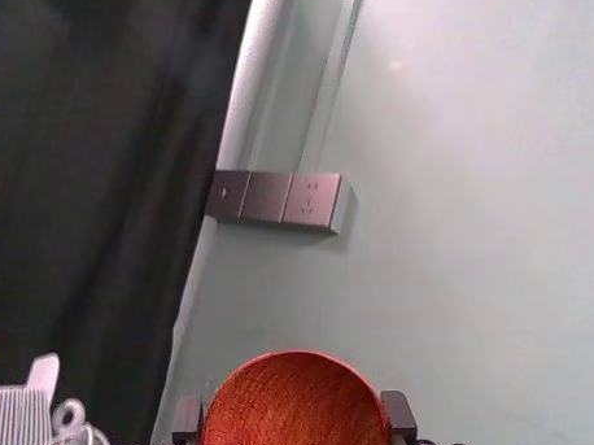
Find the distance between the spot at 529,199 and the camera.
67.5 cm
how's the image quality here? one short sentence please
it's a bit soft and grainy, with fairly dim lighting.
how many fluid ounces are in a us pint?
16 fluid ounces
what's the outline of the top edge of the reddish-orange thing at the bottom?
rounded, like a dome
Please report the distance between the lens and the spot at pixel 144,25.
84.2 cm
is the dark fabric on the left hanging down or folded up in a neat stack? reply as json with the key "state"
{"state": "hanging down"}
What's the straight distance from the spot at 529,199 over to the spot at pixel 157,200?
57.5 cm
